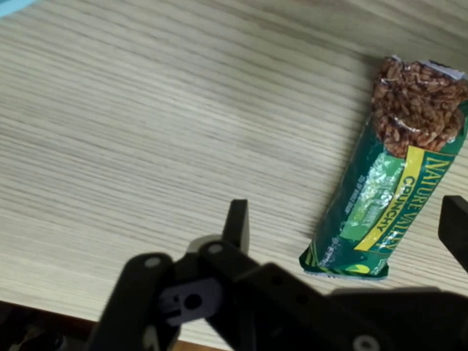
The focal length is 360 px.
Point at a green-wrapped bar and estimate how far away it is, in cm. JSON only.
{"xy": [387, 187], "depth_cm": 16.8}
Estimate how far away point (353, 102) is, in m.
0.173
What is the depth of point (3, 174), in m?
0.204
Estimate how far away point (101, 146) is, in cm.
19.2
